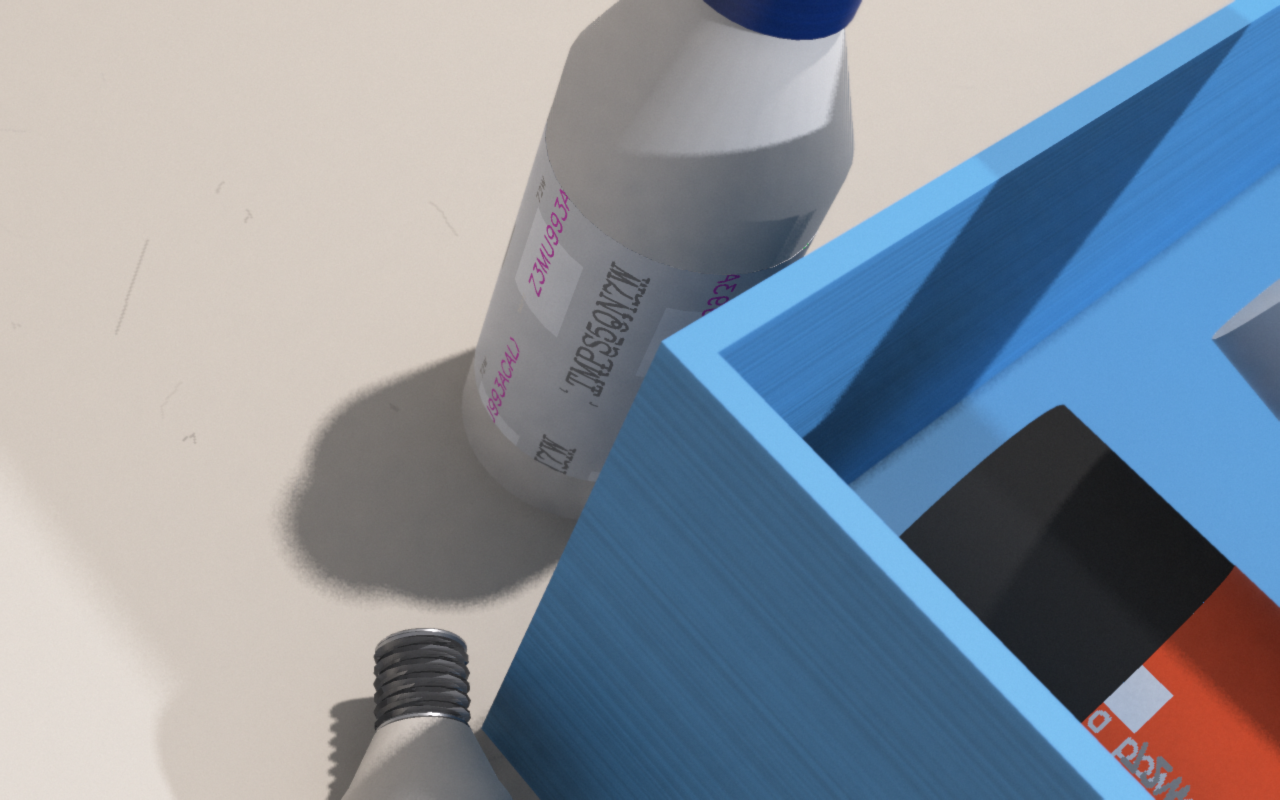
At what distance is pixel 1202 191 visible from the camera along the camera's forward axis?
385 millimetres

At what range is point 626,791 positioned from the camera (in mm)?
253

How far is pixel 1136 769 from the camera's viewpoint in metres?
0.233

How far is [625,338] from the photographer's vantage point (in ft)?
0.881

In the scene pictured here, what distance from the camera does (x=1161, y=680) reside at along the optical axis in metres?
0.236

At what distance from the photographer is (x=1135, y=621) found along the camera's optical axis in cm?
24.0

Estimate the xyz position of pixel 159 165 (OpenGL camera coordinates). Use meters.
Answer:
(-0.108, 0.052, -0.340)

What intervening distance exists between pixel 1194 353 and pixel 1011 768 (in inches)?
9.60

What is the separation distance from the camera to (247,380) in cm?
31.4

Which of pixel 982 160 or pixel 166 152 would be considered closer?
pixel 982 160

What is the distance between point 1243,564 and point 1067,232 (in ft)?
0.356

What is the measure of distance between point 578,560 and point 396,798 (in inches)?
1.94

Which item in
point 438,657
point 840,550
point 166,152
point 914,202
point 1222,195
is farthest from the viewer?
point 1222,195

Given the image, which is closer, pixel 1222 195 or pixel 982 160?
pixel 982 160

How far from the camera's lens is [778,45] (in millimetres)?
231

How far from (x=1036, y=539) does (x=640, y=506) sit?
0.073 metres

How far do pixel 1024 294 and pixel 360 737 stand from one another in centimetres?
16.0

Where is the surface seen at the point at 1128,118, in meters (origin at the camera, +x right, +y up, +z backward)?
(0.083, 0.048, -0.260)

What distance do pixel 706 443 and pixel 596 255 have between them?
0.237 ft

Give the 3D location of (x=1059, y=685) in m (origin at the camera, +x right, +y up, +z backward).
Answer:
(0.065, -0.045, -0.238)

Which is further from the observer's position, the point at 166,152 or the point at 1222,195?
the point at 1222,195

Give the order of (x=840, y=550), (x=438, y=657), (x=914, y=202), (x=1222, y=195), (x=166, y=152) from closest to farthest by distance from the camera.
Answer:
(x=840, y=550), (x=914, y=202), (x=438, y=657), (x=166, y=152), (x=1222, y=195)

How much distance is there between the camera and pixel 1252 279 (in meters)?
0.418
